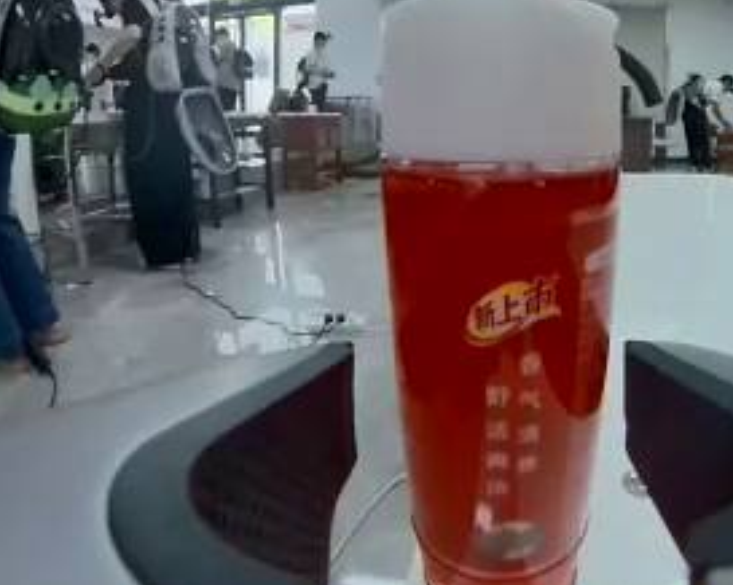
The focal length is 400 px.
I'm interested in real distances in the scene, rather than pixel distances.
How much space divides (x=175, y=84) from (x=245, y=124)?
1359mm

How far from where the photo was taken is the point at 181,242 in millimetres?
2287

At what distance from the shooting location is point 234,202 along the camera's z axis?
3714 millimetres

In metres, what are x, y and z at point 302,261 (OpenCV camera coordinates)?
(-0.362, -0.166, 2.390)

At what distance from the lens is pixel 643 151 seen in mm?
1649

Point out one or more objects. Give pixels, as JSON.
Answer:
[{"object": "bottle", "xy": [498, 377]}]

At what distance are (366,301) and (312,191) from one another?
2.587m

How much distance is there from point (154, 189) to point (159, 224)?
0.607ft

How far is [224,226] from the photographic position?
9.939ft

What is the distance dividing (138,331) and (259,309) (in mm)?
493

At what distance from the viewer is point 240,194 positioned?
372.0cm

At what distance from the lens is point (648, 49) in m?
3.860

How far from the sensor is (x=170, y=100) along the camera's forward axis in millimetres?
1875

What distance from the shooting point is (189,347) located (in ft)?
5.191

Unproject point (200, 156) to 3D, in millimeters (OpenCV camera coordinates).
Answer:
(-833, -603, 1941)
